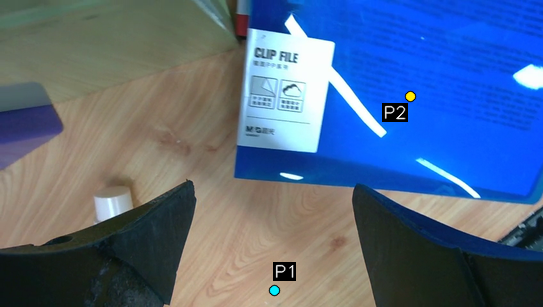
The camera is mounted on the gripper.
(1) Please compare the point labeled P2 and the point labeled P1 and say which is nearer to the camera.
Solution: The point labeled P2
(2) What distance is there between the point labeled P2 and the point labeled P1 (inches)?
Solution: 8.3 in
